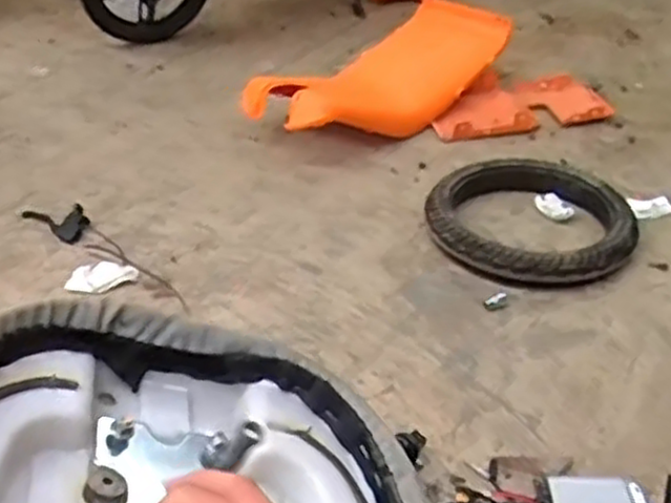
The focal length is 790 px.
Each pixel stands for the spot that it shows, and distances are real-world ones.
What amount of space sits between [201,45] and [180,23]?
0.250ft

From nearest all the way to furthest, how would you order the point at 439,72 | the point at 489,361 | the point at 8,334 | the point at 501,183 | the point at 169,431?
the point at 8,334
the point at 169,431
the point at 489,361
the point at 501,183
the point at 439,72

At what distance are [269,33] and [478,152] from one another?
30.19 inches

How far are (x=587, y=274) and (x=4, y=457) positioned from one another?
109.2cm

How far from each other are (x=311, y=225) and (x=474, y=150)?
383 mm

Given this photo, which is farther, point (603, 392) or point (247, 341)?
point (603, 392)

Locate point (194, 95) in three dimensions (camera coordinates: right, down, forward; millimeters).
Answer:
(-301, -334, 1694)

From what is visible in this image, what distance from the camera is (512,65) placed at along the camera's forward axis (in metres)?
1.85

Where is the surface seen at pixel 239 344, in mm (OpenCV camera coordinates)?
(-58, 56, 475)

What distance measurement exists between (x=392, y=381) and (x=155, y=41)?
1255 mm

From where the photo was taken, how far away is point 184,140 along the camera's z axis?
162.5 centimetres

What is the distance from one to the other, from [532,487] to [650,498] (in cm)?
14.1

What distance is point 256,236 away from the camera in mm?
1402

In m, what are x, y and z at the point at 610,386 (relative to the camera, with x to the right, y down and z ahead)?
(0.389, 0.193, 1.141)

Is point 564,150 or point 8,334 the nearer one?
point 8,334

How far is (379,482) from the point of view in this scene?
447 millimetres

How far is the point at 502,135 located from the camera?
164.0cm

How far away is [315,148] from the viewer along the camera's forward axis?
1643 millimetres

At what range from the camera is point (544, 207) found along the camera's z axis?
143.4 cm

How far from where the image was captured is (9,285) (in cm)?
132.6

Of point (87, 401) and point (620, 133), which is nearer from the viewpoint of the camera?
point (87, 401)

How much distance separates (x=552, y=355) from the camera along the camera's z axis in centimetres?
120.4

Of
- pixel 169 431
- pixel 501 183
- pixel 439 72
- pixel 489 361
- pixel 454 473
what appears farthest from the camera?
pixel 439 72
